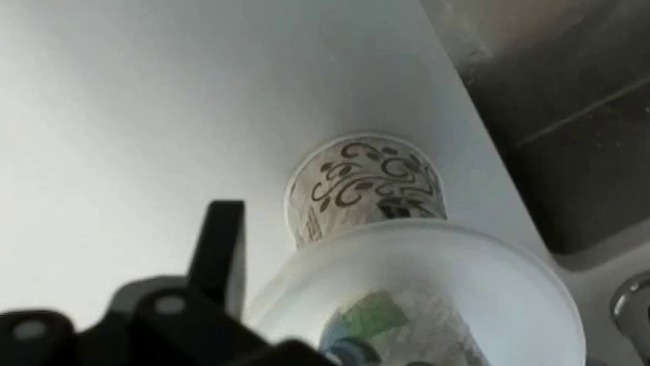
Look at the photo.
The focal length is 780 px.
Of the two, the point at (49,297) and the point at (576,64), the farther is the point at (576,64).
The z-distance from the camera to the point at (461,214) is 17.8 inches.
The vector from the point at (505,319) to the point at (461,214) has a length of 5.1 inches.
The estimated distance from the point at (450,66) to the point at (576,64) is 12.0 inches.
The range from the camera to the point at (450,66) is 15.9 inches.
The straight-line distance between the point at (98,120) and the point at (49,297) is 4.7 inches.
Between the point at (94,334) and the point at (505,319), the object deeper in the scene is the point at (505,319).
